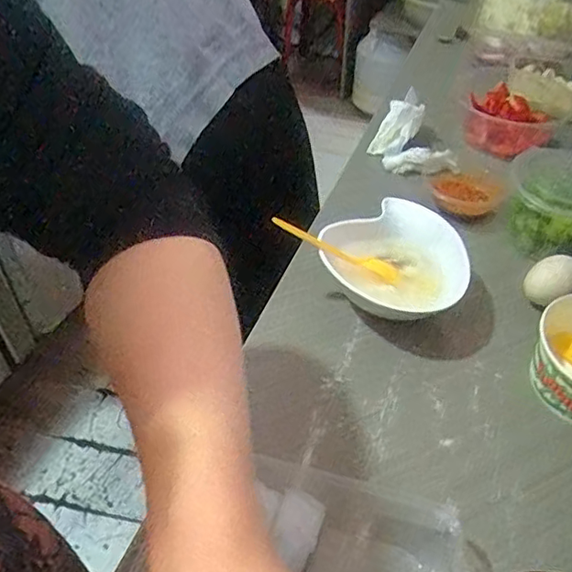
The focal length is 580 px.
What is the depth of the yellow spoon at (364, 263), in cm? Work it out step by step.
Edges: (274, 217), (400, 279)
Actual size across the view ≈ 11.4 cm
Size in pixels = √((400 - 274)² + (279 - 217)²) = 140 px
Distance = focal length · actual size / size in pixels = 580 · 11.4 / 140 = 47.2 cm
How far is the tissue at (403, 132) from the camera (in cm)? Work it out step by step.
Edges: (408, 89), (456, 169)
Actual size across the view ≈ 10.6 cm
Size in pixels = √((456 - 408)² + (169 - 89)²) = 93 px
Distance = focal length · actual size / size in pixels = 580 · 10.6 / 93 = 66.1 cm
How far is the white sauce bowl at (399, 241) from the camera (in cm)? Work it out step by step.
Edges: (319, 258), (469, 258)
Actual size across the view ≈ 12.8 cm
Size in pixels = 469 - 319 = 150 px
Distance = focal length · actual size / size in pixels = 580 · 12.8 / 150 = 49.5 cm
